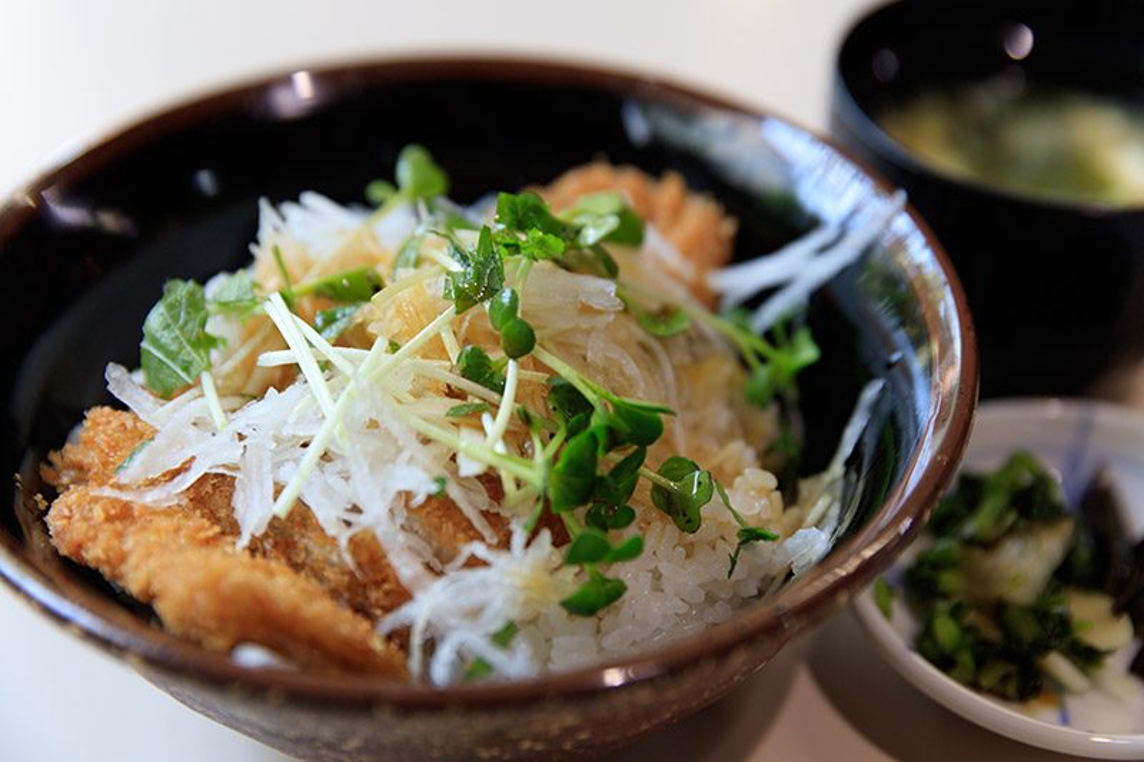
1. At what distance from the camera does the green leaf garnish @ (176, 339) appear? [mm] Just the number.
286
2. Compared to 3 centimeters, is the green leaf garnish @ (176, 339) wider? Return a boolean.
false
